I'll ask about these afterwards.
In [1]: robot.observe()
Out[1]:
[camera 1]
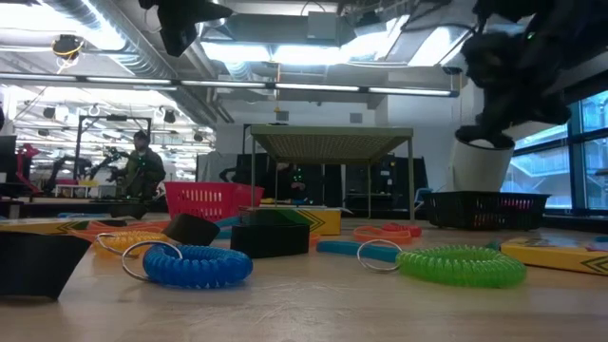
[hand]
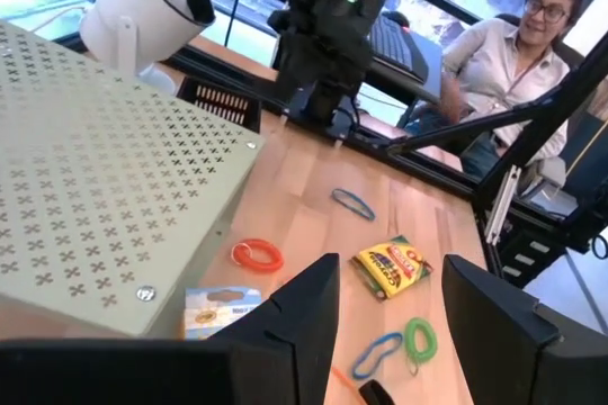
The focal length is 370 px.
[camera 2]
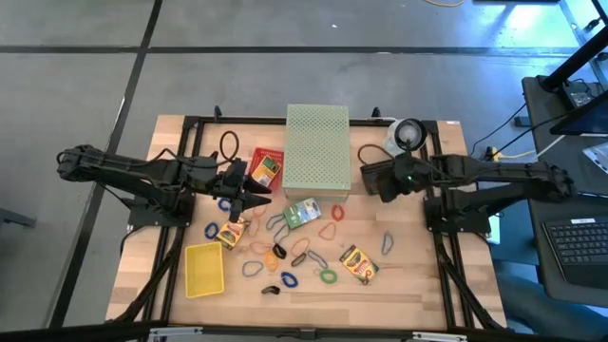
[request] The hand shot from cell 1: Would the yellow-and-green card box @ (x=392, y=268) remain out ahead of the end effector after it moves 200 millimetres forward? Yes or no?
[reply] yes
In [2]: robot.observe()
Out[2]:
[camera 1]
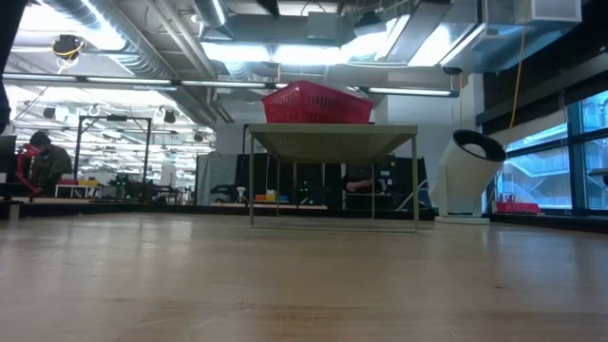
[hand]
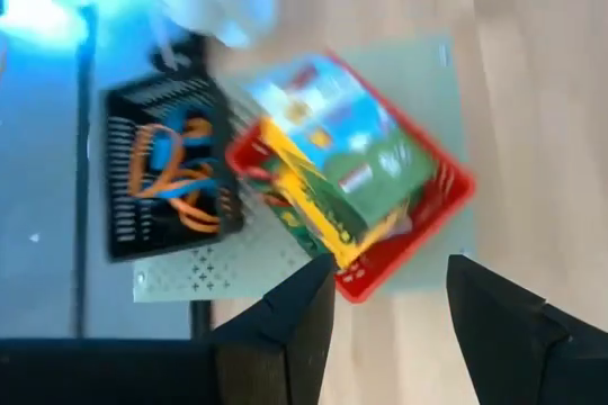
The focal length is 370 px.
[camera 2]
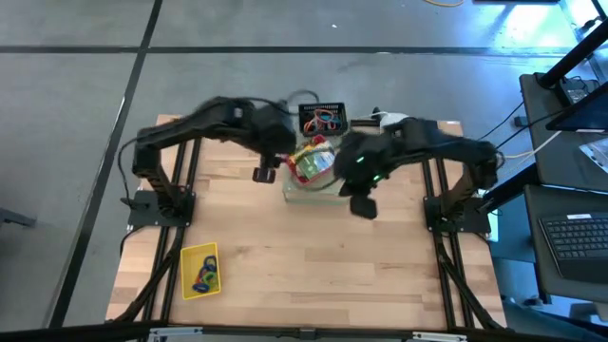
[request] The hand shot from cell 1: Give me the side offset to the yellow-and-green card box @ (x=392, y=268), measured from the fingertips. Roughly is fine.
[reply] For the fingers to line up with the yellow-and-green card box @ (x=392, y=268), the hand should shift 38 millimetres right.
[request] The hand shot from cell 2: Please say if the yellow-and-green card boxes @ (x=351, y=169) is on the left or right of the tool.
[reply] The lateral correction needed for the yellow-and-green card boxes @ (x=351, y=169) is to the left.
